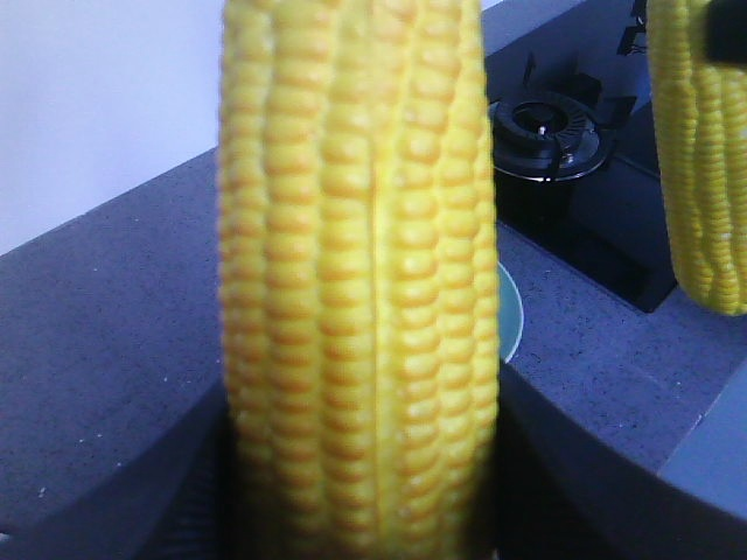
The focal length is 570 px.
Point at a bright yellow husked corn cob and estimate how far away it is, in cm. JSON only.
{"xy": [356, 293], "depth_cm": 8.5}
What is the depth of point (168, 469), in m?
0.080
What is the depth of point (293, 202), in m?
0.084
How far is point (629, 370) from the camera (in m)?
0.497
